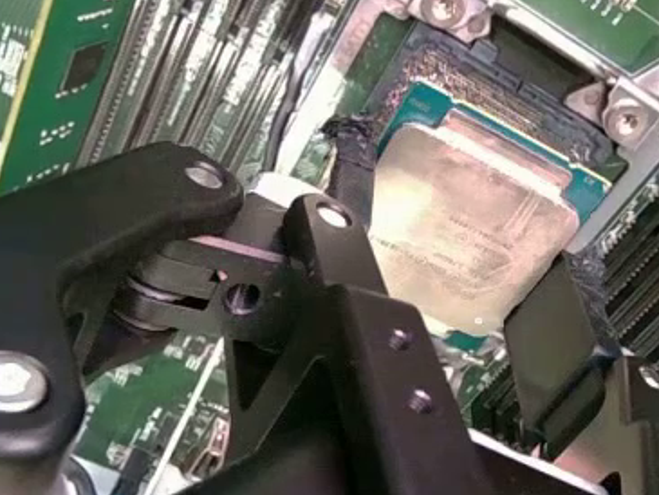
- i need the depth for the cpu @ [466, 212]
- 14.1 centimeters
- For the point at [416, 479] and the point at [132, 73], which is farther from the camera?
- the point at [132, 73]
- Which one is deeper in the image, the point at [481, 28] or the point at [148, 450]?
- the point at [148, 450]
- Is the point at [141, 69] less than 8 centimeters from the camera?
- no
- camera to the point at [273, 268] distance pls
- 10.5 centimeters
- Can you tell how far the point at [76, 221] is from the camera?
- 8.7 centimeters
